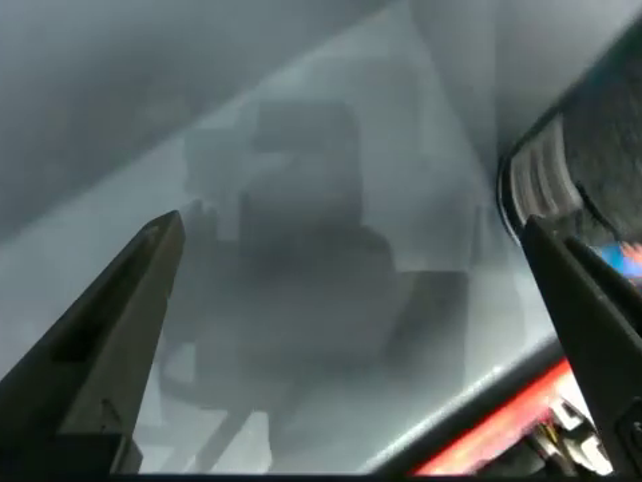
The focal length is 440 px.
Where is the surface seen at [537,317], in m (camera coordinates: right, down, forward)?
(0.076, 0.027, 0.153)

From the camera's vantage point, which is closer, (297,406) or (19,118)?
(297,406)

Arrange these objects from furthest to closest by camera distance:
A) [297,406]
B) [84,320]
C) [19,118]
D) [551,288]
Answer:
[19,118] > [297,406] > [551,288] > [84,320]

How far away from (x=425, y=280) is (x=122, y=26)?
0.164 m

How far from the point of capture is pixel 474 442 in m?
0.151

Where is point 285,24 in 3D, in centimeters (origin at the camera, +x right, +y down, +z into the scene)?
(-1.5, -8.9, 18.2)

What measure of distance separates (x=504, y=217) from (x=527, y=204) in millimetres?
14

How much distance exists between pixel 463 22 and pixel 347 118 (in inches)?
2.49

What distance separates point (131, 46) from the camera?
0.184 m

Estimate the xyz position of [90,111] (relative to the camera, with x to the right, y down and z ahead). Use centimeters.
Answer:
(-9.4, -5.2, 17.8)

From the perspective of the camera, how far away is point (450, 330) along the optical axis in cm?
15.3

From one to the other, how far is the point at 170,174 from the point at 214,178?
0.018 metres

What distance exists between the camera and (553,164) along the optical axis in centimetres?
13.1

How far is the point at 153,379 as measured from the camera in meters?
0.154

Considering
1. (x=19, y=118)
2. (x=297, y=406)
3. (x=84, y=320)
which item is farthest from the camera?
(x=19, y=118)

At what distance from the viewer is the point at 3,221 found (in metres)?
0.170

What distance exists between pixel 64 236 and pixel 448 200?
0.480 ft

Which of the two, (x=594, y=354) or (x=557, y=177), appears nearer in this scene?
(x=594, y=354)

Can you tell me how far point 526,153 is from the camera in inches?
5.79

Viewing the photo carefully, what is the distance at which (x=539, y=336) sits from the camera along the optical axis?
15.3 centimetres

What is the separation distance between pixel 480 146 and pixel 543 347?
0.252 feet

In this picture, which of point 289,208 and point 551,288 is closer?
point 551,288

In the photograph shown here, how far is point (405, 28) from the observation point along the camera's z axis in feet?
0.586
